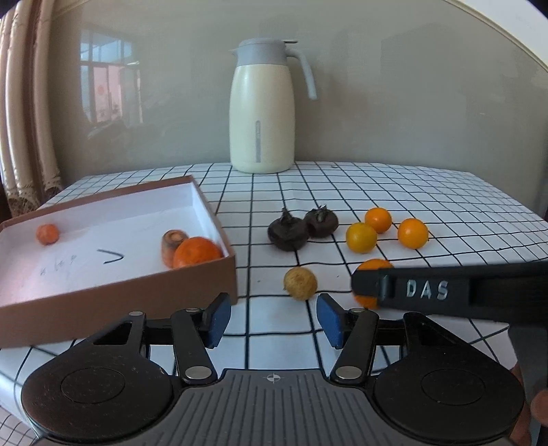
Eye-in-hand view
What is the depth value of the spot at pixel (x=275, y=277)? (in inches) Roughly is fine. 9
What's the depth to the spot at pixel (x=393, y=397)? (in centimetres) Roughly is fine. 5
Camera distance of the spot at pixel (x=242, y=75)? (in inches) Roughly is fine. 16
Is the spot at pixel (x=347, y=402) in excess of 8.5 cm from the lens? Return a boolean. False
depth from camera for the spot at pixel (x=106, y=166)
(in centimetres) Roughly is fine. 55
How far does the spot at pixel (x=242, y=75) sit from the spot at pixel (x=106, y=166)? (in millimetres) 425
